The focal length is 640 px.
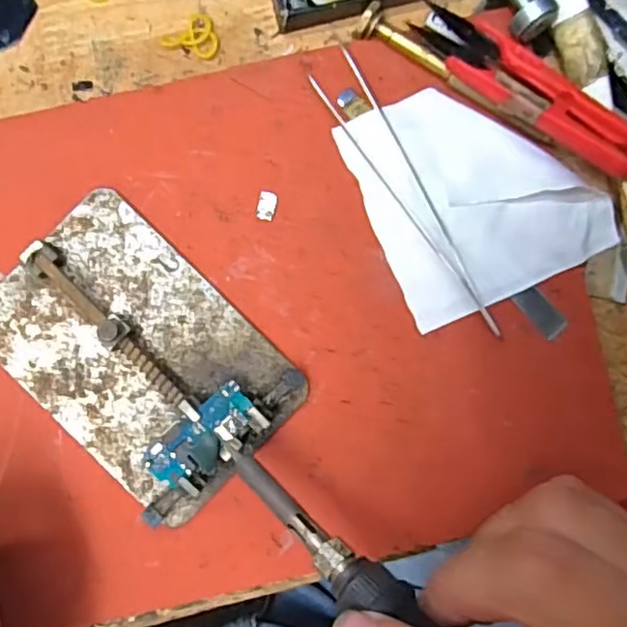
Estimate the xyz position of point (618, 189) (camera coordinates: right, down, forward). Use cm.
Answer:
(12.1, -4.9, 27.5)

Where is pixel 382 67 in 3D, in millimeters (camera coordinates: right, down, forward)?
(27, -99, 269)

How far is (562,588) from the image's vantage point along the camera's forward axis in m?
0.15

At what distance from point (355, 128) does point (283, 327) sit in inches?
3.32

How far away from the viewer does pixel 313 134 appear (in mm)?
263

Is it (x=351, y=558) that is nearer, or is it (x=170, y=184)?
(x=351, y=558)

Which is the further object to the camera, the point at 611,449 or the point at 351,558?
the point at 611,449

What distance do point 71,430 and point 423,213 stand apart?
164 millimetres

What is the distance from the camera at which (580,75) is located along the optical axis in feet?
0.87

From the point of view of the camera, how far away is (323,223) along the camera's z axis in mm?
262

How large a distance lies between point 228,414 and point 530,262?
13.5 centimetres

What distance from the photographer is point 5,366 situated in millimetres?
239

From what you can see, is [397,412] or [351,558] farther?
[397,412]

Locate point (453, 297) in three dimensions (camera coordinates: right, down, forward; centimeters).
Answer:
(5.5, -0.6, 26.4)

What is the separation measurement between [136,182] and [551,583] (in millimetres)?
199

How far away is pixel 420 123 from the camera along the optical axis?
0.867ft

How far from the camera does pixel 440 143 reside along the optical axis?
0.868 ft

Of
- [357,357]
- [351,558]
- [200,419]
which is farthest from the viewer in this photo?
[357,357]

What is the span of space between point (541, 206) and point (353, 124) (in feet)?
0.27

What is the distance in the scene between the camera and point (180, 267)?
0.25 m

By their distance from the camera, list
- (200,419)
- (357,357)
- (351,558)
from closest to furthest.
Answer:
1. (351,558)
2. (200,419)
3. (357,357)

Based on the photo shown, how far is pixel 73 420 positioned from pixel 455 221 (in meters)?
0.17

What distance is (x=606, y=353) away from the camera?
276 millimetres
